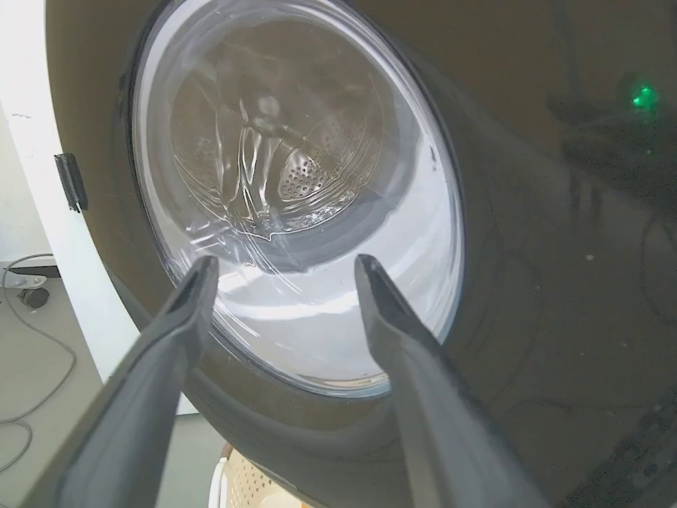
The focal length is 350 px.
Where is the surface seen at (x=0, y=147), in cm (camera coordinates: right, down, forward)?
(-84.5, -26.7, 73.0)

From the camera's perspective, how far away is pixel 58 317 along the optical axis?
803 millimetres

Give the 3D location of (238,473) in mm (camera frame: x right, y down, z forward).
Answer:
(-132, 289, 442)

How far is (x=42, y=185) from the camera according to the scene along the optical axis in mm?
347

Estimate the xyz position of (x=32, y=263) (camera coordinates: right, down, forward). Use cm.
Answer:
(-90.0, 3.0, 89.0)

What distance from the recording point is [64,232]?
0.379m

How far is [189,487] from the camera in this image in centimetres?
51.1

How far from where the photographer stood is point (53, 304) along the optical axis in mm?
844

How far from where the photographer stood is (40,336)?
74.0 cm

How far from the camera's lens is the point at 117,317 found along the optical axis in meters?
0.457

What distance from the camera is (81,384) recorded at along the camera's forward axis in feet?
2.110

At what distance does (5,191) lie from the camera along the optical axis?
0.781m
